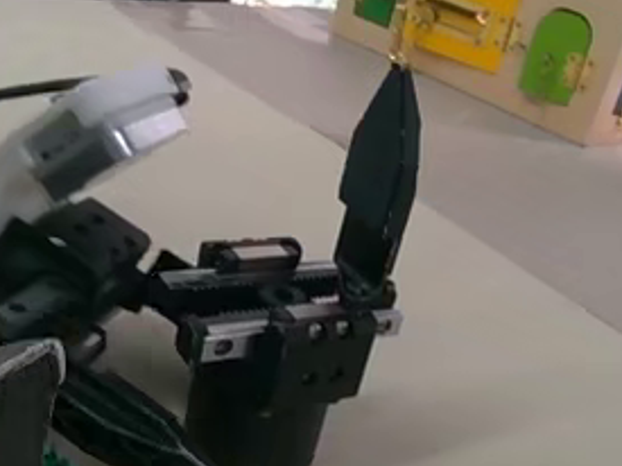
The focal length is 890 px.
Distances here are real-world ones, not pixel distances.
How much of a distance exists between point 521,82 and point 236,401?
0.57m

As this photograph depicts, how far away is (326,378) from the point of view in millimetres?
269

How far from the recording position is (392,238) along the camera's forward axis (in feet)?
0.89

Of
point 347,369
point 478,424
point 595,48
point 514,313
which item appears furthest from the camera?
point 595,48

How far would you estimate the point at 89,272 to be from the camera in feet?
0.89

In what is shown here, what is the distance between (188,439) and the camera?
27.9cm

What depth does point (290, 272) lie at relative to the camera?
28.4 centimetres

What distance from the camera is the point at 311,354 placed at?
0.26 meters

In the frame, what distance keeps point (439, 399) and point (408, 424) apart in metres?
0.02

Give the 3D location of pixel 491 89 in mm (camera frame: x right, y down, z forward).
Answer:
(159, -125, 787)

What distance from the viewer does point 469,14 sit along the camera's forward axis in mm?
791

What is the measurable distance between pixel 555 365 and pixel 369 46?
53.3cm

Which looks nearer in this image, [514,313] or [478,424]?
[478,424]

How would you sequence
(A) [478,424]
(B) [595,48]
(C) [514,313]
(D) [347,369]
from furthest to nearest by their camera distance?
(B) [595,48]
(C) [514,313]
(A) [478,424]
(D) [347,369]

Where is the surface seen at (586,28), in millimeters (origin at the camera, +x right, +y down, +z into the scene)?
(223, -164, 726)

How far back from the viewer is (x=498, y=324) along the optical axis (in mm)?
421

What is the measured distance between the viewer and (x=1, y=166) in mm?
272

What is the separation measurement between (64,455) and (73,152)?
9.6 centimetres

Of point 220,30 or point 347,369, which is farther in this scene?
point 220,30

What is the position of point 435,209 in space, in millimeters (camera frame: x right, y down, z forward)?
(75, -14, 537)

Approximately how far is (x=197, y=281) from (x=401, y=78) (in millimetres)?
86

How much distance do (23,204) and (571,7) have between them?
1.900ft
